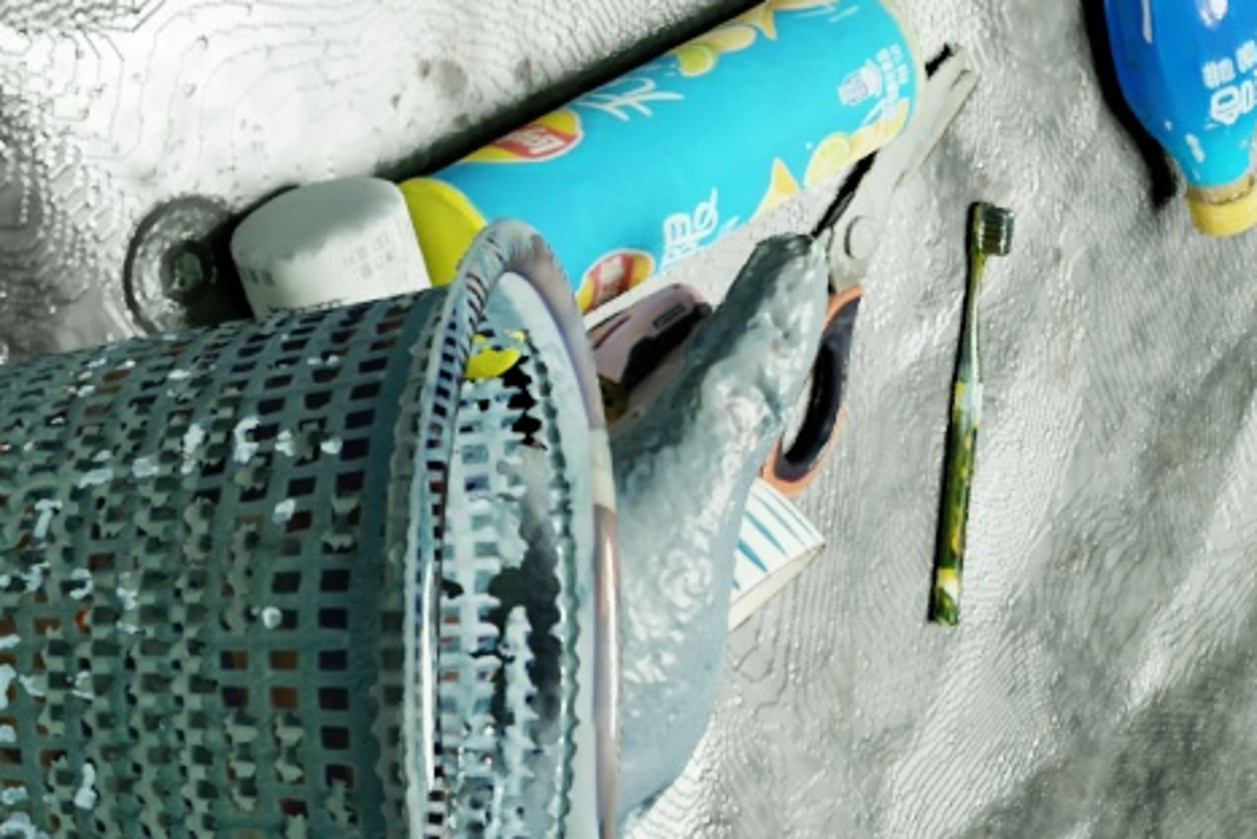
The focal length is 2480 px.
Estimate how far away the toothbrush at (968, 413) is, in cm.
105.4
